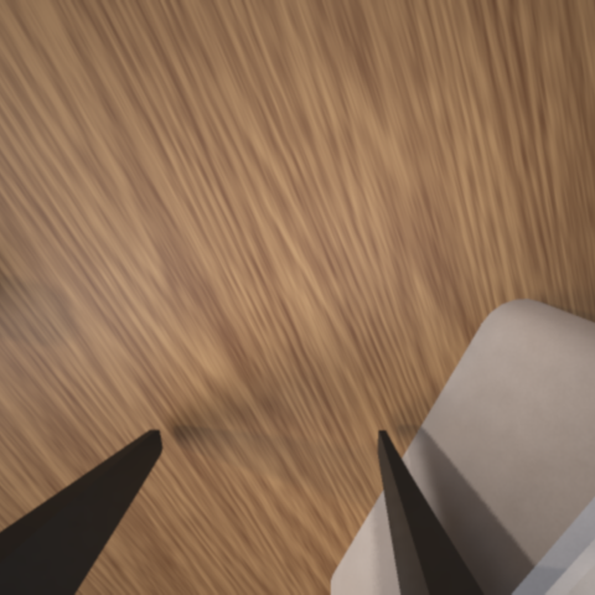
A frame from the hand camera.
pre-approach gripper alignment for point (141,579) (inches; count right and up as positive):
(-2.8, -3.6)
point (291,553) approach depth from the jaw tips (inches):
0.3
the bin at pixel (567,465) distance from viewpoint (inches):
2.5
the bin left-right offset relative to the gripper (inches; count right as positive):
+3.1
